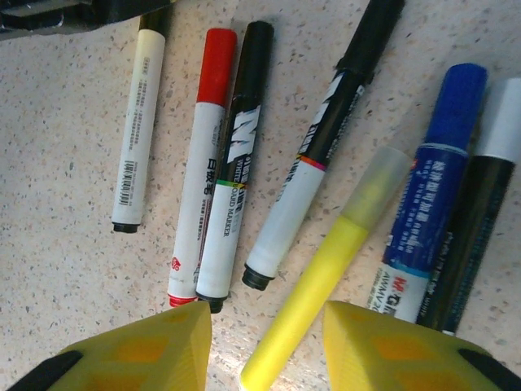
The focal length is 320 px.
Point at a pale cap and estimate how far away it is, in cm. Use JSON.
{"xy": [505, 122], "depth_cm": 11.9}
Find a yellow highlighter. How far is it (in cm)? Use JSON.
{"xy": [314, 277], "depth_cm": 14.3}
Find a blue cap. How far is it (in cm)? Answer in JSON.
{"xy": [458, 102], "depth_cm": 12.3}
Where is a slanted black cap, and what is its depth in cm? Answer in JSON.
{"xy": [370, 36], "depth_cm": 13.7}
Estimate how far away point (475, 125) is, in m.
0.129
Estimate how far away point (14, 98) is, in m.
0.232
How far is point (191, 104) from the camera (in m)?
0.181
